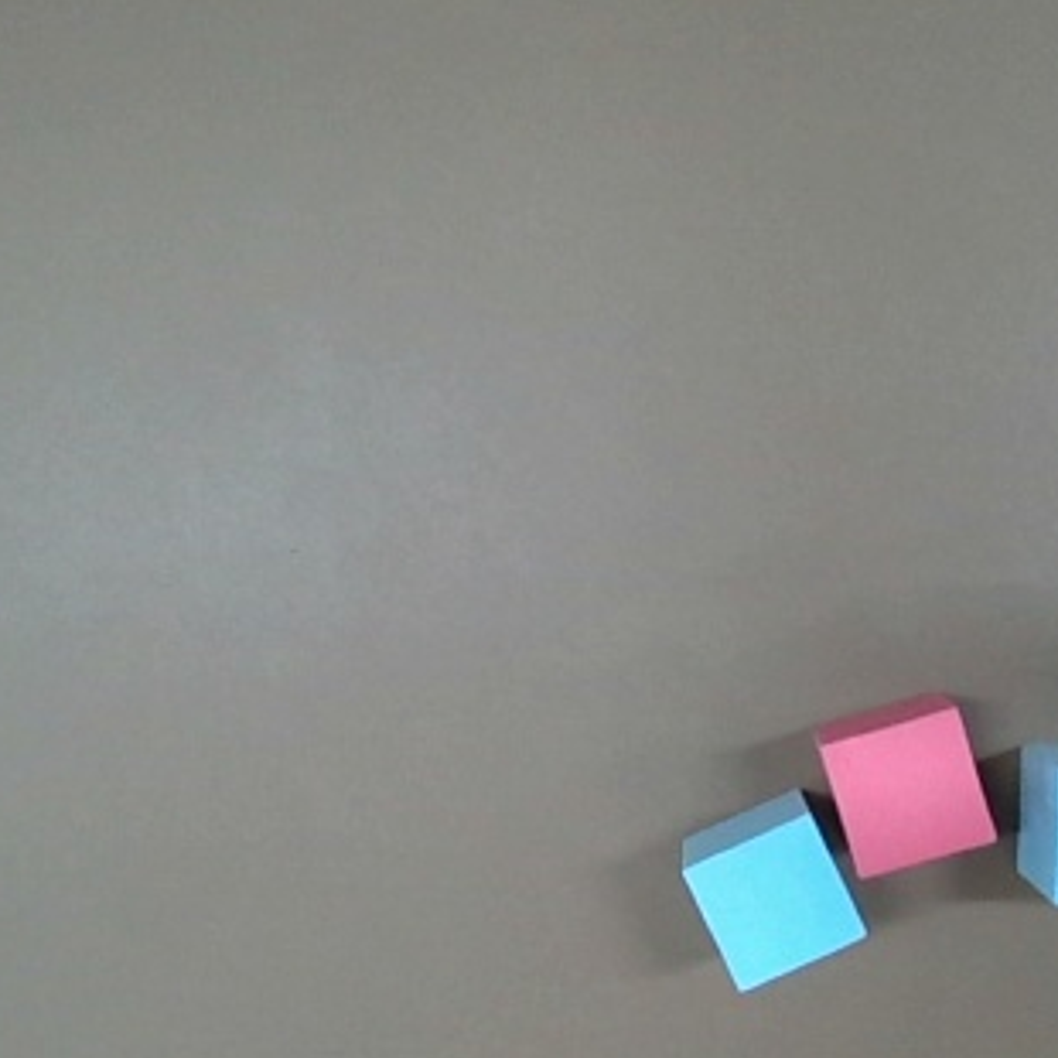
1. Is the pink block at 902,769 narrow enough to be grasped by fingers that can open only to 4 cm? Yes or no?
No
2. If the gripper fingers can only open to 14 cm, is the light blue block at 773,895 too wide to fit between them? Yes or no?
No
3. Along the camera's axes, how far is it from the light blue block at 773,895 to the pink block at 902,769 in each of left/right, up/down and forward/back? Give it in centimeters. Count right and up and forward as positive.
(5.4, 5.4, -0.8)
